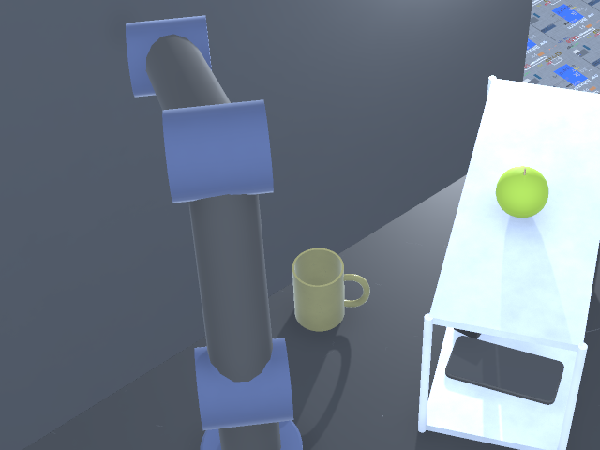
Measured from the camera, the phone at (504,369) is 1.73 meters away.
The scene depth at the mug at (325,299) is 1.76 meters.
The range from the camera to pixel (531,430) is 1.67 meters.
Relative to the camera, pixel (173,123) sits at a depth of 1.34 meters.
From the lens, pixel (292,372) is about 1.76 meters away.
In this image, pixel (547,78) is behind pixel (594,292) by roughly 1.46 meters.
Looking through the camera, pixel (457,305) is about 1.53 meters away.
The segment joining pixel (547,411) and pixel (457,305) has a length of 0.26 meters.
